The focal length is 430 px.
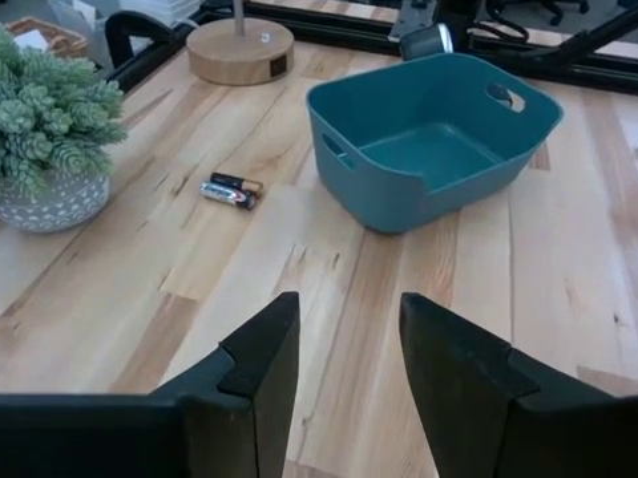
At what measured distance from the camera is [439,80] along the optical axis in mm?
451

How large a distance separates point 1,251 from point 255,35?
40.0 centimetres

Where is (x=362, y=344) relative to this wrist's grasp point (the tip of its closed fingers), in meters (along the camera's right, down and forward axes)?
(0.022, 0.052, 0.185)

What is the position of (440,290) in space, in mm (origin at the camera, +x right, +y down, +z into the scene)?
(93, 39, 331)

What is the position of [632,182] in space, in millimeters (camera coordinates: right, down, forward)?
(314, -57, 436)

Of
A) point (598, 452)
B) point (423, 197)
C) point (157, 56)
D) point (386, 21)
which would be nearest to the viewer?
point (598, 452)

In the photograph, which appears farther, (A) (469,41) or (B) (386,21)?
(B) (386,21)

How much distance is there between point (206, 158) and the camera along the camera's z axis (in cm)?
43.0

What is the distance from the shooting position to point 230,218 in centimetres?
37.3

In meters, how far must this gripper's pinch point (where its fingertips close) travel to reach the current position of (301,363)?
0.18

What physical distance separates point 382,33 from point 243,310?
50.7cm

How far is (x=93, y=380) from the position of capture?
0.873 feet

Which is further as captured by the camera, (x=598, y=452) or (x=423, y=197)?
(x=423, y=197)

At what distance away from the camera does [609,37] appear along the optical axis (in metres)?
0.53

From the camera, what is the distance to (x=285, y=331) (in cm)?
8.4

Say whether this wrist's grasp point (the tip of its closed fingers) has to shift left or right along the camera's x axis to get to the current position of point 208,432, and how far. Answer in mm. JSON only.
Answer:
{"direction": "left", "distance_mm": 19}

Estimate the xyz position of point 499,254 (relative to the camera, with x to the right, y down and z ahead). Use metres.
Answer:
(0.149, 0.013, 0.359)

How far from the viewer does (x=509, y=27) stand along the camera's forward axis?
24.87 inches

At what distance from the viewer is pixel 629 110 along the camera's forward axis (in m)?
0.54

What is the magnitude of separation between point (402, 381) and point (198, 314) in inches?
5.78

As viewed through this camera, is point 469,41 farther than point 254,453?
Yes

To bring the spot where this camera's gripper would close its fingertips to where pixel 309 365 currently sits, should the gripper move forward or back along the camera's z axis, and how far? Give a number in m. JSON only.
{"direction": "forward", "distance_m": 0.172}

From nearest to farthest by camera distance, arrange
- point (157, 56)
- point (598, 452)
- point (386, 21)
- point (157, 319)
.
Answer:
point (598, 452) → point (157, 319) → point (157, 56) → point (386, 21)

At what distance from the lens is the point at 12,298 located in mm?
304

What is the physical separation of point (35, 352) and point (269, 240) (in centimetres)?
18.2

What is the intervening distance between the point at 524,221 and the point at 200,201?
29.3 centimetres

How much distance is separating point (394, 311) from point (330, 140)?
0.489 feet
